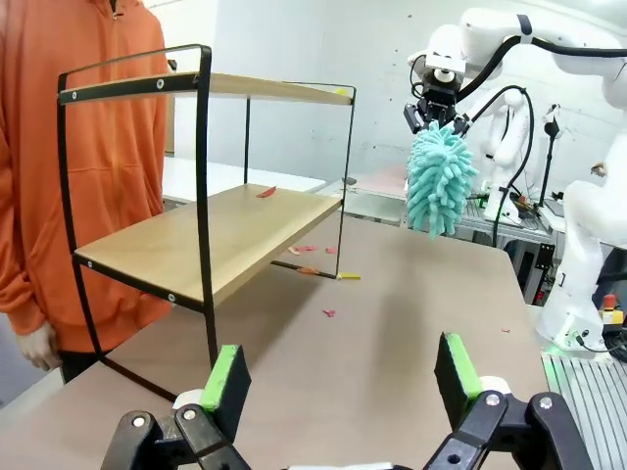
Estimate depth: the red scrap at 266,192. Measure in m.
About 0.604 m.
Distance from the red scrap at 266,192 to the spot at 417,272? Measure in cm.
About 36.2 cm.
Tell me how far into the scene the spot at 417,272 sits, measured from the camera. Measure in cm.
About 73.9 cm.
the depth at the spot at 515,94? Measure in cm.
About 142.8 cm.
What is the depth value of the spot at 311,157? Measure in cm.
About 351.1 cm.
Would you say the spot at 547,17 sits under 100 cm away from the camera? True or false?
False.
